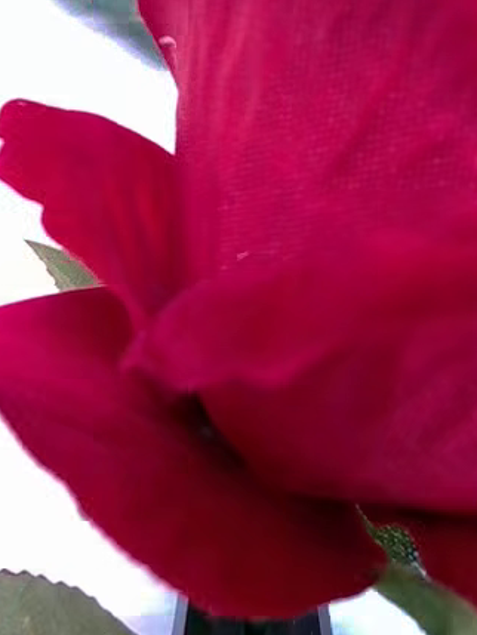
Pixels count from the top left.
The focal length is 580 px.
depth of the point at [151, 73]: 0.311 meters
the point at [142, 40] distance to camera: 0.309 meters
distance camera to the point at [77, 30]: 0.290 meters
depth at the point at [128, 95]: 0.304 meters
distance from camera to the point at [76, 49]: 0.289 meters
